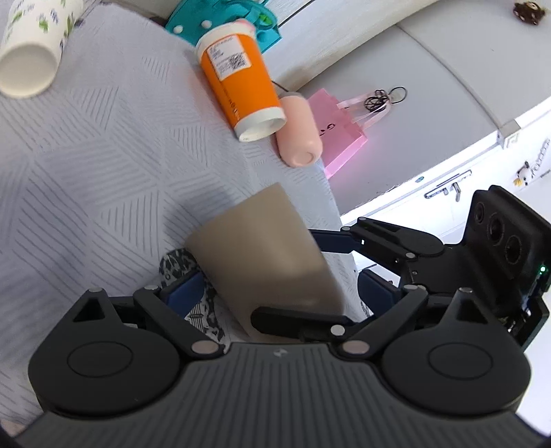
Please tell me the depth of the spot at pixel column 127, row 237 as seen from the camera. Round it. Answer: Estimated at 14 cm.
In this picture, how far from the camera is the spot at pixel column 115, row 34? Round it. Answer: That's 18 cm.
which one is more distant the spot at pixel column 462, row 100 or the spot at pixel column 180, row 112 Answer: My answer is the spot at pixel column 462, row 100.
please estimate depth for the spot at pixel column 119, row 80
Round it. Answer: 18 cm from the camera.
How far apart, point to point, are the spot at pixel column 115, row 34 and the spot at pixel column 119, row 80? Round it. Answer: Best guess: 8 cm.
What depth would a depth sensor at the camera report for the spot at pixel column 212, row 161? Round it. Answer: Depth: 23 cm.
